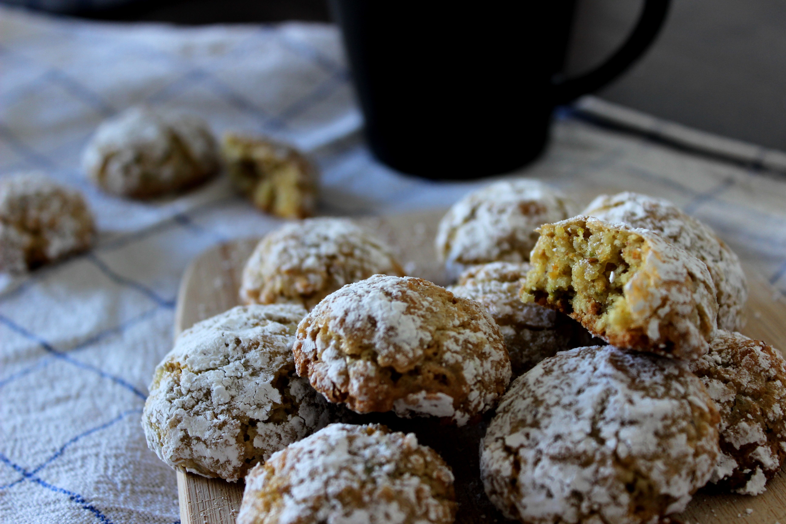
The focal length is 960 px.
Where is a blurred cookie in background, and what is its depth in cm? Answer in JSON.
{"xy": [314, 261], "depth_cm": 25.7}
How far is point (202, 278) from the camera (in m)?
0.299
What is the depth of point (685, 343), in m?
0.197
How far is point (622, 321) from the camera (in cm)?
20.1
